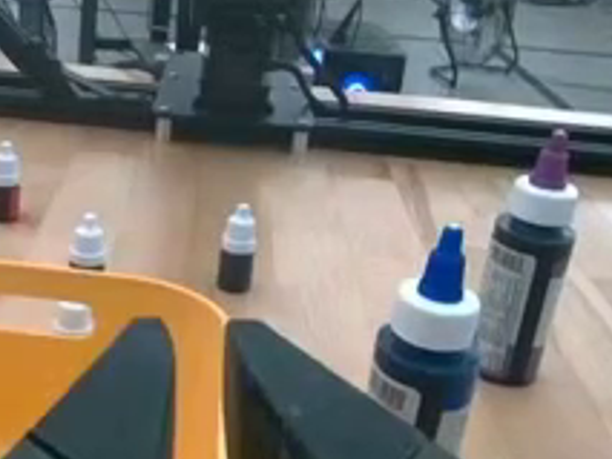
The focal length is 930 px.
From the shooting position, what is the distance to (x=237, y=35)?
733 mm

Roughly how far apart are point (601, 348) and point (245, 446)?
1.493 ft

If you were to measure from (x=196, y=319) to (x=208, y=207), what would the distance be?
29.0 cm

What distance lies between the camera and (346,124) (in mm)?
771

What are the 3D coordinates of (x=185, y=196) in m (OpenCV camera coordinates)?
(-0.083, -0.022, 0.634)

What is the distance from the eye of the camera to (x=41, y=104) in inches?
29.08

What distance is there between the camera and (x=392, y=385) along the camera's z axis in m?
0.331

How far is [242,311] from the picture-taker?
0.495 metres

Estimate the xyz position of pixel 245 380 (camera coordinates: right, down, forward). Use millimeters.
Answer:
(-6, 15, 96)

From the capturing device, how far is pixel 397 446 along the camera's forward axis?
0.254 feet

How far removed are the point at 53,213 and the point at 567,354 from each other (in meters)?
0.304

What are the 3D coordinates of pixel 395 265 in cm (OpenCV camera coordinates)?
(4.9, 2.1, 57.9)

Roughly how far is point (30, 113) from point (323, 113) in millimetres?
241

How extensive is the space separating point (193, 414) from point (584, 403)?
0.708ft

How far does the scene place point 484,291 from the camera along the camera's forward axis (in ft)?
1.518

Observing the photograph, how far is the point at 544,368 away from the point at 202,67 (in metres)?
0.381

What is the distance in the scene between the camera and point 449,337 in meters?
0.322

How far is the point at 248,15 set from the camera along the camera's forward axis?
0.726 metres
